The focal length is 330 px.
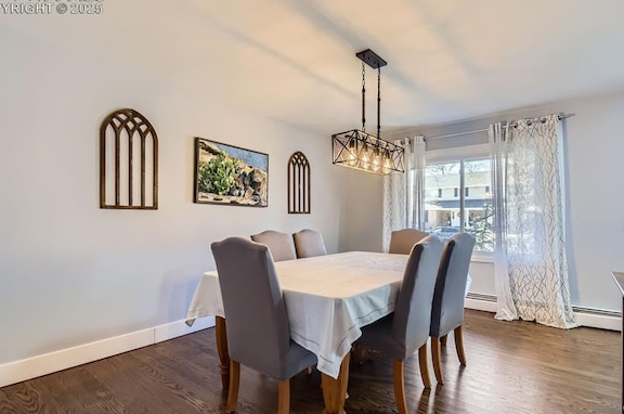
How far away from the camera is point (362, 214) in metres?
5.17

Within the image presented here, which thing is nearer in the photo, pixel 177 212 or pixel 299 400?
pixel 299 400

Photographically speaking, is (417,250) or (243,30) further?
(243,30)

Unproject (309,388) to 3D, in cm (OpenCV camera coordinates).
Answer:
(-2, 119, 221)

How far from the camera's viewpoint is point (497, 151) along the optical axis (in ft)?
12.7

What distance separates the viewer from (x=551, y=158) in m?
3.52

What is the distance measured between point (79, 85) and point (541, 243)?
4.54 m

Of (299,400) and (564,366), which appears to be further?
(564,366)

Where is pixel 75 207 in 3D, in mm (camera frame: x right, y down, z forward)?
(-1777, 4, 2540)

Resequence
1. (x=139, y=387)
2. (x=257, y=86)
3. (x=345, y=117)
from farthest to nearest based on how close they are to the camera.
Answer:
(x=345, y=117), (x=257, y=86), (x=139, y=387)

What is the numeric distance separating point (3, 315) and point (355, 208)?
4.13m

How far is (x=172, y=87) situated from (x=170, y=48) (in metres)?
0.74

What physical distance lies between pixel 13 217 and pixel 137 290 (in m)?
1.03

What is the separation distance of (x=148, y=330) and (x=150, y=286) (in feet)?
1.22

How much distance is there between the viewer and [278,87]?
125 inches

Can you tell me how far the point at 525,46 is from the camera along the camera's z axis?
237 centimetres

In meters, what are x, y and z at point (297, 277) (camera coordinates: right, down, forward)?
(-0.09, 0.45, 2.12)

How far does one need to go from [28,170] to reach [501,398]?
11.3ft

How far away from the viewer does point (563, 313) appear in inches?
133

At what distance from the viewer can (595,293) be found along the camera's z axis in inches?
133

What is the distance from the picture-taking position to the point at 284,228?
14.3 feet

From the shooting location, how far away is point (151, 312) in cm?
298

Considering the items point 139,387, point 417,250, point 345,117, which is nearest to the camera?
point 417,250
